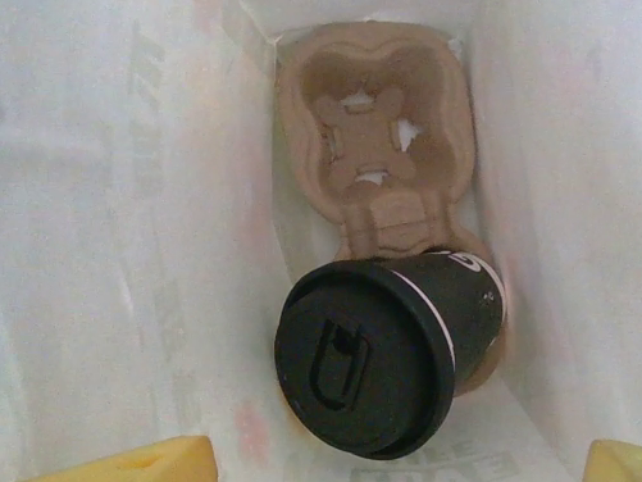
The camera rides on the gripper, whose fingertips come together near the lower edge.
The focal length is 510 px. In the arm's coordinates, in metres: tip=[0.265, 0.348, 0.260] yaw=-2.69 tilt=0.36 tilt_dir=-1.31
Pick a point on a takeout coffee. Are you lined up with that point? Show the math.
Takeout coffee: at (385, 346)
Where the gripper would land: (381, 340)
Offset right in the image: about 0.001 m
Offset up in the image: about -0.003 m
Image right, in the arm's axes = (cos(yaw), sin(yaw)) = (cos(-2.69), sin(-2.69)) = (-0.900, -0.436)
Image up, in the arm's axes = (-sin(yaw), cos(yaw)) = (0.436, -0.900)
Move = offset right * image right + offset up * image up = 0.001 * (-0.900, -0.436) + (-0.003) * (0.436, -0.900) = (-0.002, 0.002) m
Goal = tip + move = (0.265, 0.348) + (-0.002, 0.002) = (0.263, 0.350) m
Distance to move = sqrt((-0.002)^2 + 0.002^2) = 0.003 m
Lined up (within 0.02 m)? 0.003 < 0.02, so yes
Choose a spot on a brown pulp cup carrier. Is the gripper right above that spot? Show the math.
Brown pulp cup carrier: at (374, 135)
Where the gripper would land: (381, 340)
Offset right in the image: about 0.000 m
Offset up in the image: about 0.094 m
Image right, in the arm's axes = (cos(yaw), sin(yaw)) = (cos(-2.69), sin(-2.69)) = (-0.900, -0.436)
Image up, in the arm's axes = (-sin(yaw), cos(yaw)) = (0.436, -0.900)
Move = offset right * image right + offset up * image up = 0.000 * (-0.900, -0.436) + 0.094 * (0.436, -0.900) = (0.041, -0.085) m
Goal = tip + move = (0.265, 0.348) + (0.041, -0.085) = (0.306, 0.263) m
Distance to move = sqrt(0.041^2 + (-0.085)^2) = 0.094 m
Lined up (within 0.02 m)? 0.094 >= 0.02, so no
